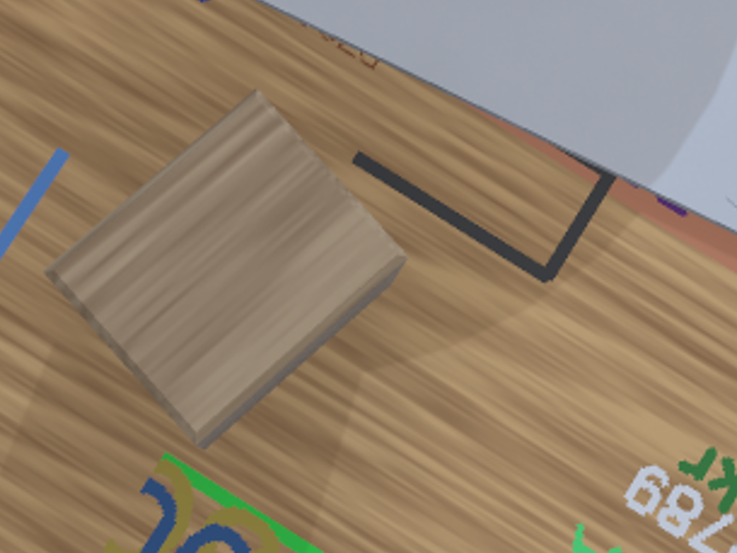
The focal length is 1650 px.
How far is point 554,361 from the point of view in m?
0.276

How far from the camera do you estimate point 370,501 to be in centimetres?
27.1

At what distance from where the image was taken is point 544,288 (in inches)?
10.91

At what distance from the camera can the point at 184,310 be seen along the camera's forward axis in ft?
0.770

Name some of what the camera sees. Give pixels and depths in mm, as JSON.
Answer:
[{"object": "block", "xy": [228, 269], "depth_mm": 236}]

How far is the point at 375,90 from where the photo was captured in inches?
11.00

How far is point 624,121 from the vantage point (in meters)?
0.279

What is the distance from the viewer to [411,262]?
276 millimetres
